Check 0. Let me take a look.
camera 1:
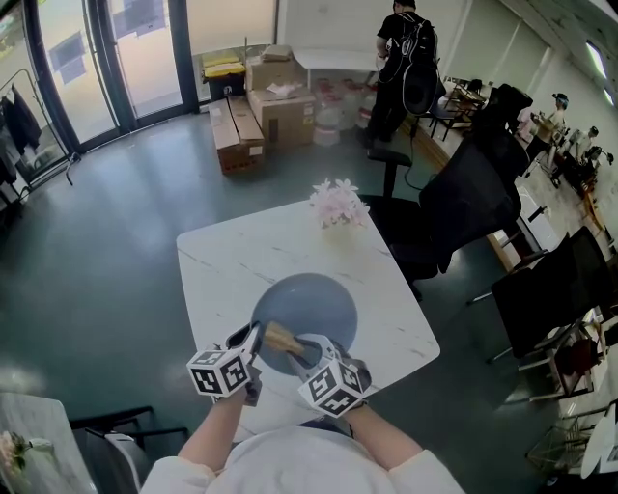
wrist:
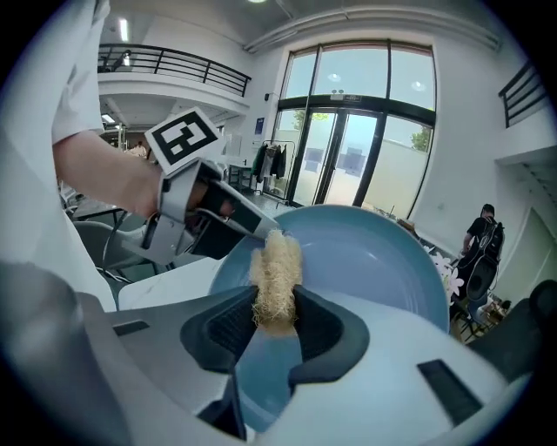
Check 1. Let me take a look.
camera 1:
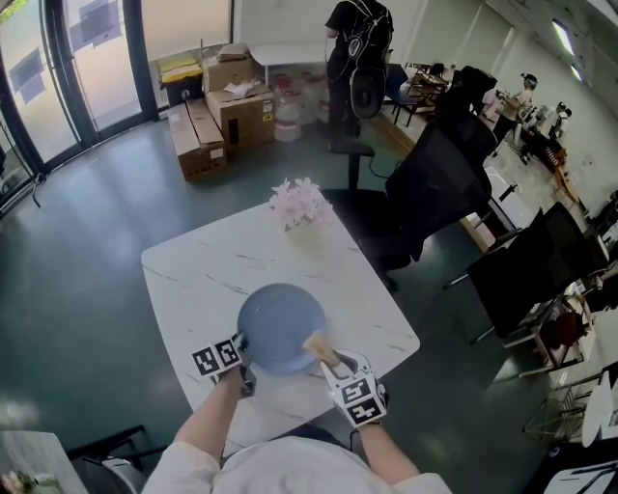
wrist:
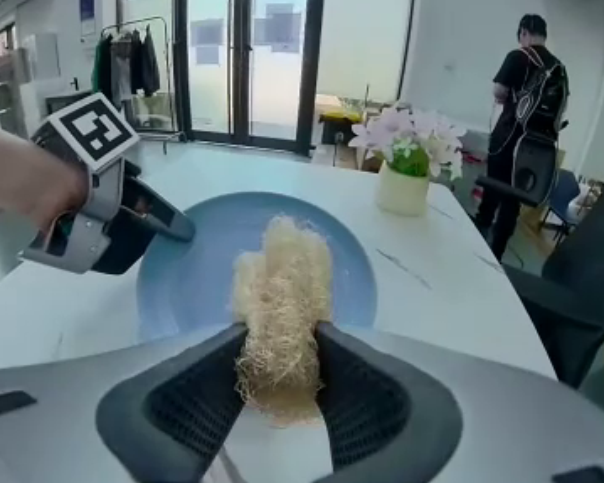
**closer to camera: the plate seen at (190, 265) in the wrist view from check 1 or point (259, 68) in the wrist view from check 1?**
the plate seen at (190, 265) in the wrist view from check 1

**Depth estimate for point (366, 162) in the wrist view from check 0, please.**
6.7 ft

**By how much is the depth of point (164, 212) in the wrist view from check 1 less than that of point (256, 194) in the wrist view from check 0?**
11.4 ft

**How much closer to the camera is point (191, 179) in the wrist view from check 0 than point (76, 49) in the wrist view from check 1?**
6.3 ft

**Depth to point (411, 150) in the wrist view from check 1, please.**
1.2 ft

